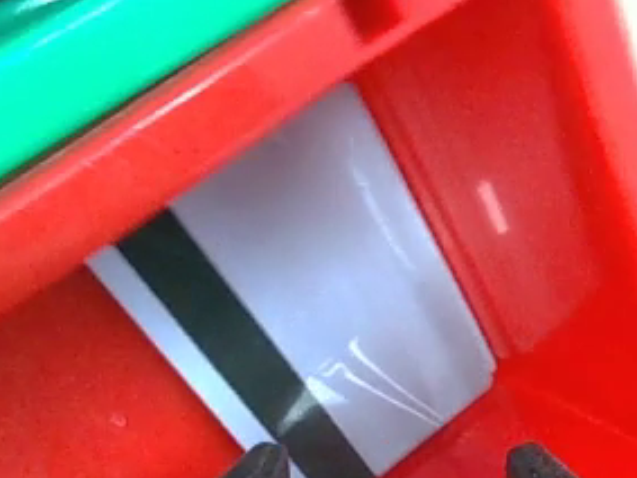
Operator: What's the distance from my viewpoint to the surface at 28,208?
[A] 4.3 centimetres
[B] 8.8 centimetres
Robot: [B]
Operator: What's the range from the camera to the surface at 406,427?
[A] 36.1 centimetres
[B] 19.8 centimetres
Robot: [B]
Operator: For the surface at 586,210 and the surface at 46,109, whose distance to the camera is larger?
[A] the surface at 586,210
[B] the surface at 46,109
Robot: [A]
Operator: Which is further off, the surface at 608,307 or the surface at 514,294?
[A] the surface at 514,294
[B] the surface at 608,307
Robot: [A]
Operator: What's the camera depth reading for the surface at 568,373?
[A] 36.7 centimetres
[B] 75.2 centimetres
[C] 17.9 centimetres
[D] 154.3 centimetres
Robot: [C]
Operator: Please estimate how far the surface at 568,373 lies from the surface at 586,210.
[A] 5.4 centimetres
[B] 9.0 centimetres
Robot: [A]
